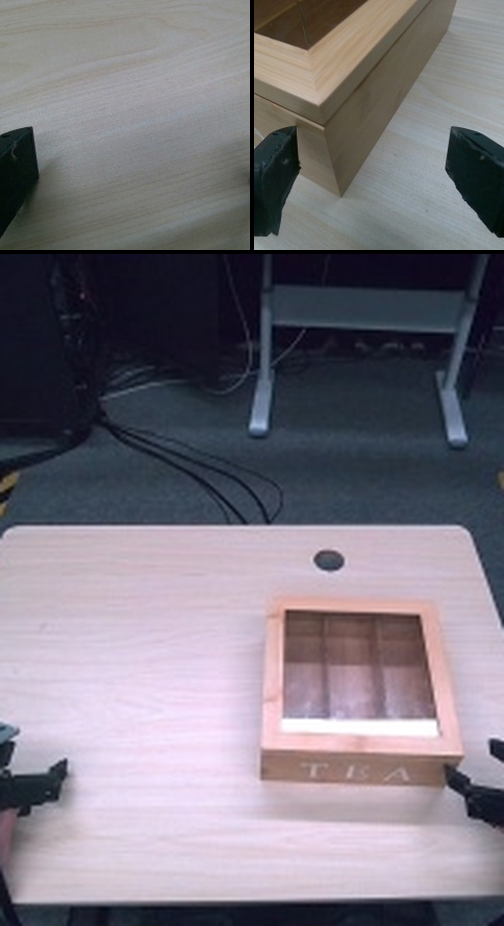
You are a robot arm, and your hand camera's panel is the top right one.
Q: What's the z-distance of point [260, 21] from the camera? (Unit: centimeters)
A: I'd estimate 20.2cm.
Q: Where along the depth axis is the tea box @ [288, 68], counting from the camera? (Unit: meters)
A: Somewhere near 0.090m.
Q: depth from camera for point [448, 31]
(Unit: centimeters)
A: Close to 27.1cm.
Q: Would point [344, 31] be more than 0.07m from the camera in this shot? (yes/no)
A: yes
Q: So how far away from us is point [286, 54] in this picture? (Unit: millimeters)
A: Point [286, 54] sits about 93mm away.
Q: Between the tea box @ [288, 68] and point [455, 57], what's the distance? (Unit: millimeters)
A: Somewhere around 193mm.
